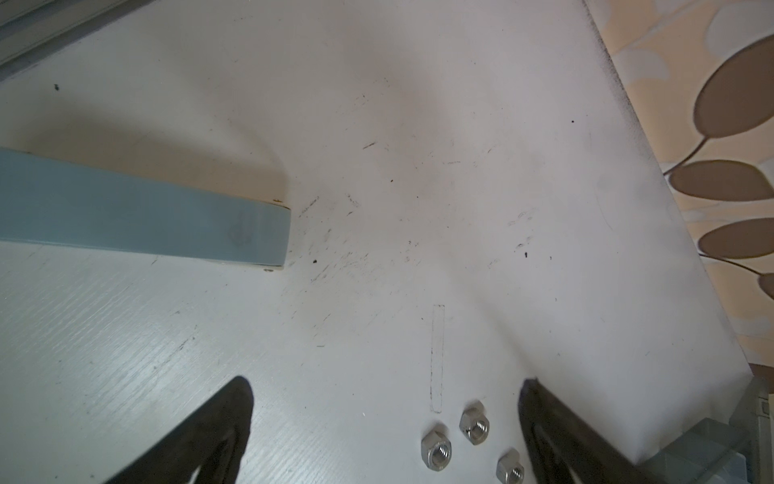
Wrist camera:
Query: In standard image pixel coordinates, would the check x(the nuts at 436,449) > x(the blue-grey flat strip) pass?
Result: yes
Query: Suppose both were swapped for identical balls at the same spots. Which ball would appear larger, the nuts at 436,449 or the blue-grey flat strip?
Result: the blue-grey flat strip
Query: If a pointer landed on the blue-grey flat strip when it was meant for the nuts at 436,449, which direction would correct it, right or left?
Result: right
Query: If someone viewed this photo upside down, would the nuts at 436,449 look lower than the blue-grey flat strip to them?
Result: no
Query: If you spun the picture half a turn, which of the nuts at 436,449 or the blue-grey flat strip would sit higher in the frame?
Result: the nuts
